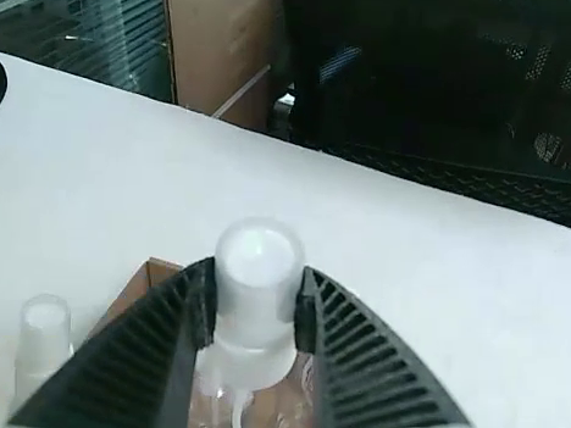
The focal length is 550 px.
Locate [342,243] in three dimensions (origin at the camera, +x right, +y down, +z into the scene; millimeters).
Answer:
(45, 23, 442)

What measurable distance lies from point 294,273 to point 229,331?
22 millimetres

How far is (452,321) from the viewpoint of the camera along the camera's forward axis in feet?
1.29

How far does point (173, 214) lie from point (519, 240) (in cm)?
28.0

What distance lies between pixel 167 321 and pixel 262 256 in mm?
31

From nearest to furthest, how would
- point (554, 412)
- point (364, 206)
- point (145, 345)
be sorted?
point (145, 345), point (554, 412), point (364, 206)

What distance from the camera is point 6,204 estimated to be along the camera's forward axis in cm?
44.5

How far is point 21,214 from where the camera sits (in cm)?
43.6

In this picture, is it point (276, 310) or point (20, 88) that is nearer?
point (276, 310)

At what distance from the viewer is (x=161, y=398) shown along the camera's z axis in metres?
0.09

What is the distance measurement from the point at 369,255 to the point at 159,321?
0.34 metres

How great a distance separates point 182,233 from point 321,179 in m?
0.14

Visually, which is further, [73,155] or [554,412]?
[73,155]

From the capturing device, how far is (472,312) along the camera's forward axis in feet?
1.31

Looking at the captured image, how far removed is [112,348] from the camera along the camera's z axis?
0.10 meters

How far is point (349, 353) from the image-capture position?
0.10 m

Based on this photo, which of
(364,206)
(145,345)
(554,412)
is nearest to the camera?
(145,345)

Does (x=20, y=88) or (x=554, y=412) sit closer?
(x=554, y=412)

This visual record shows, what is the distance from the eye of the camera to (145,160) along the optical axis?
50.5cm

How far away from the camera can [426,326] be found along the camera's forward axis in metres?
0.39

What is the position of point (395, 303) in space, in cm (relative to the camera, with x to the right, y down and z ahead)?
(7.8, 6.3, 40.0)

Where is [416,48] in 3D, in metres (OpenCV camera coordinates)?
(0.141, -0.179, 0.599)

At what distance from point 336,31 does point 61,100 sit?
0.31 meters
